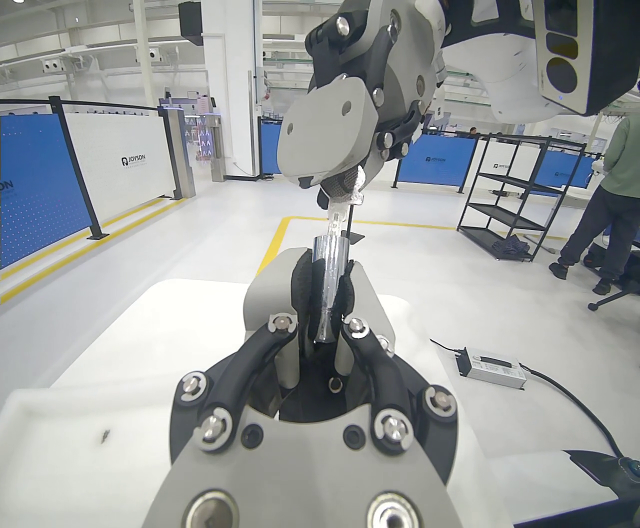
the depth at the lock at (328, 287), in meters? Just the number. 0.112
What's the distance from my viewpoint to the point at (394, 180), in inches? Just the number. 190.6
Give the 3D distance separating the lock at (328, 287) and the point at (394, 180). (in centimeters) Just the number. 537.0
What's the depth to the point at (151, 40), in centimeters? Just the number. 401.2
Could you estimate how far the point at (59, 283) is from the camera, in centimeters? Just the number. 160.4
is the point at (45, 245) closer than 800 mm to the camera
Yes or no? no
